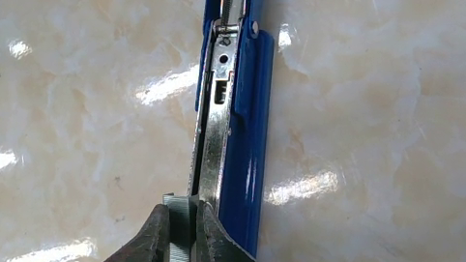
Laterally, the blue stapler at column 226, row 180 lies away from the gripper tips by 0.018 m right.
The gripper's remaining advance to be level with the blue stapler at column 226, row 180 is 0.021 m.
